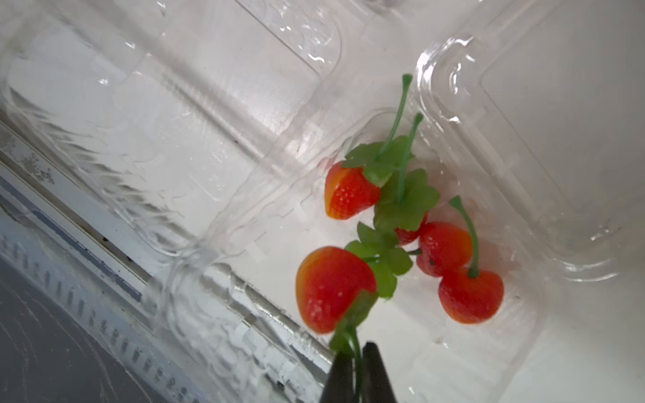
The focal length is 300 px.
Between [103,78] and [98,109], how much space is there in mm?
18

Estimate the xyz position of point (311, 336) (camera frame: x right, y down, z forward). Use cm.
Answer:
(-0.6, 7.3, 17.8)

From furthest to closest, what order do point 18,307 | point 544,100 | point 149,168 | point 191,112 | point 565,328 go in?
point 18,307
point 149,168
point 191,112
point 565,328
point 544,100

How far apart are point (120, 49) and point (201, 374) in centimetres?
19.5

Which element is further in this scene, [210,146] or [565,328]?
[210,146]

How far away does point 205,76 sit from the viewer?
0.498 feet

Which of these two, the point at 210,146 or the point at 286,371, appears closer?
the point at 210,146

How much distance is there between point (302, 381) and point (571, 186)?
0.566 ft

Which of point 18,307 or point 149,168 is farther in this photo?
point 18,307

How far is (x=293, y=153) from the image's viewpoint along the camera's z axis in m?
0.15

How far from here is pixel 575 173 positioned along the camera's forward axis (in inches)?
4.32

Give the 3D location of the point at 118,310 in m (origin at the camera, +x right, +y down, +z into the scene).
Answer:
(-0.146, 0.073, 0.232)

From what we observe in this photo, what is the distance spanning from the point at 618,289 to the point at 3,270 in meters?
0.41

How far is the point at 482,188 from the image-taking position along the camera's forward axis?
0.12 meters

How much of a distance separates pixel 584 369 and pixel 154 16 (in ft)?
0.83

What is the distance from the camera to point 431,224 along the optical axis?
12.5cm

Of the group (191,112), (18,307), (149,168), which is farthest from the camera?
(18,307)

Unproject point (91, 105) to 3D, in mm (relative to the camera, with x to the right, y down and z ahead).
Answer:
(-131, -51, 183)

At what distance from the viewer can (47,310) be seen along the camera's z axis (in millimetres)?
264

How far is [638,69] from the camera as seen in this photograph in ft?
0.31

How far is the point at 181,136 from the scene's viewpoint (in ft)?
0.55

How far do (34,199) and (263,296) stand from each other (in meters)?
0.18

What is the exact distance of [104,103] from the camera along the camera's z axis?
179 mm
